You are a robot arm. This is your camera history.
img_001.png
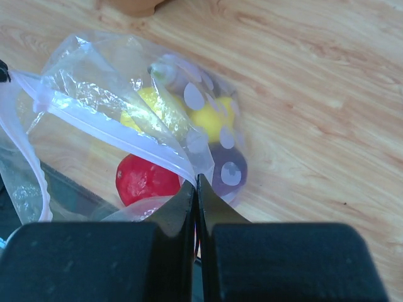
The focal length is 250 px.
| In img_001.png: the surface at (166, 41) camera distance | 39.8 cm |
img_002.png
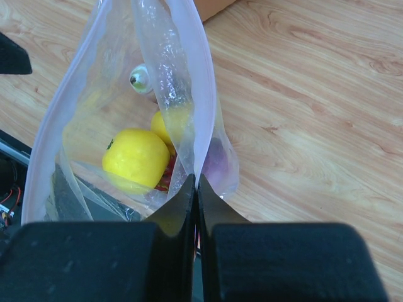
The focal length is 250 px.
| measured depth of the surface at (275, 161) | 35.4 cm |
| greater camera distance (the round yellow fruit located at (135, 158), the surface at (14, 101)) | the surface at (14, 101) |
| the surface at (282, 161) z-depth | 35.3 cm |
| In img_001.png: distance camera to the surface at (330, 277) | 2.9 cm |
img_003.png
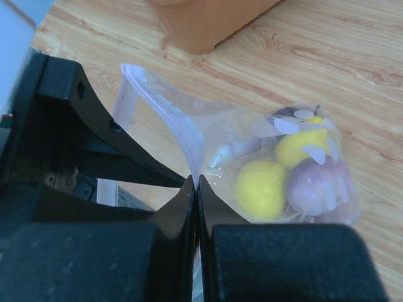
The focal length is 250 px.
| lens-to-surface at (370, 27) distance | 39.7 cm |
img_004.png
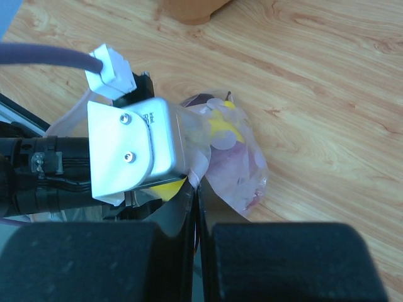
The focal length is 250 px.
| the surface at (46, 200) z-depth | 16.5 cm |
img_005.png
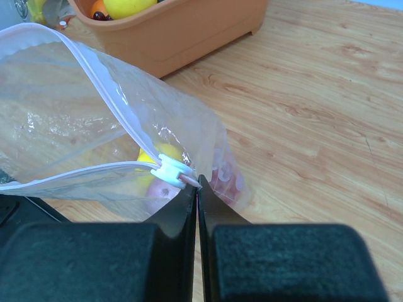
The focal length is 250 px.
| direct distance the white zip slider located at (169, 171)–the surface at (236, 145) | 34.3 cm |
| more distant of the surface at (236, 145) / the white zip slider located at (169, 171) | the surface at (236, 145) |
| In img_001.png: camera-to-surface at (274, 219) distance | 34.6 cm |
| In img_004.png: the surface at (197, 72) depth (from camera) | 41.6 cm |
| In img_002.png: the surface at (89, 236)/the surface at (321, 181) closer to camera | the surface at (89, 236) |
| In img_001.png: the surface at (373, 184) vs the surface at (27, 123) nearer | the surface at (373, 184) |
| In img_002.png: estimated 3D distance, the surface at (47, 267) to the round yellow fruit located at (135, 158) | 23.1 cm |
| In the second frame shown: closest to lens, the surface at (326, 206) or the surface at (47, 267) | the surface at (47, 267) |
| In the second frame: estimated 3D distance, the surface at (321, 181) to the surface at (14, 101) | 51.3 cm |
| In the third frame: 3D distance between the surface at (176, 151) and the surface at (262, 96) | 17.7 cm |
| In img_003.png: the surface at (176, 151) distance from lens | 43.2 cm |
